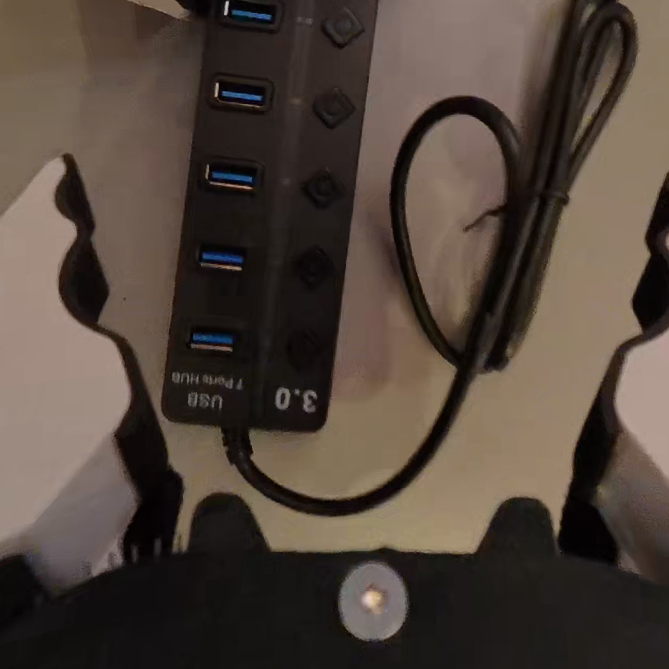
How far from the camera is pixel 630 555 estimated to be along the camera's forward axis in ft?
0.245

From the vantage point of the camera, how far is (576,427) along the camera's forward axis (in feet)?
0.627

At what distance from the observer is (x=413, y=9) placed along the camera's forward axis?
0.159m

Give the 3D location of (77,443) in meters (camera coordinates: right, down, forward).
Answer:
(-0.029, 0.011, 0.073)

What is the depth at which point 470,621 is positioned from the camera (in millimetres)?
55

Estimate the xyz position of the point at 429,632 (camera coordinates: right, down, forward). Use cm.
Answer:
(0.8, 2.3, 5.4)

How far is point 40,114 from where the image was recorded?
0.168 meters

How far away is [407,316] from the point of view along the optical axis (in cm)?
18.3

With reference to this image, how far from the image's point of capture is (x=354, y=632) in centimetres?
5.6

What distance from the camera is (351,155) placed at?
0.498ft

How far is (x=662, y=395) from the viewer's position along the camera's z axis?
0.241 ft

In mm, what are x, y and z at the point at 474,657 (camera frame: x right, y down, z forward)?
(12, 24, 53)
